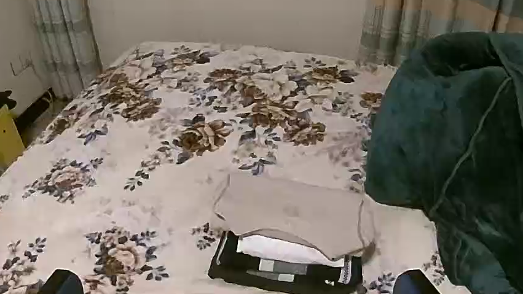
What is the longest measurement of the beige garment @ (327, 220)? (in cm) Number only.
32.8
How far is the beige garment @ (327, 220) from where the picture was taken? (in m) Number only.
0.739
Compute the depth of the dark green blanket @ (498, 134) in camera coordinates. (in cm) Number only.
80.2
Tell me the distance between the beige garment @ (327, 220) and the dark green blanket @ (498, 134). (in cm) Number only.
52.7
